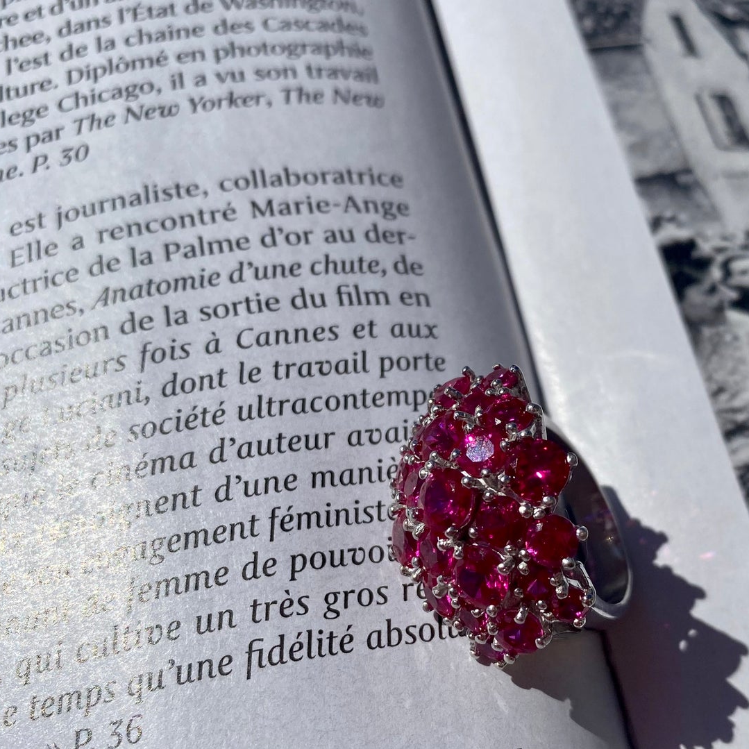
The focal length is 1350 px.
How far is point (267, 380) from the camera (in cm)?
12.2
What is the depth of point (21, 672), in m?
0.11
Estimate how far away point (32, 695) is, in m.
0.11
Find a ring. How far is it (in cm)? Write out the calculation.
Location: (505, 520)
Edge pixels: (443, 383), (553, 632)
Apparent size = √((553 - 443)² + (632 - 383)²) = 272 px
Actual size ≈ 2.3 cm
Depth = focal length × actual size / apparent size = 1350 × 2.3 / 272 = 11.4 cm
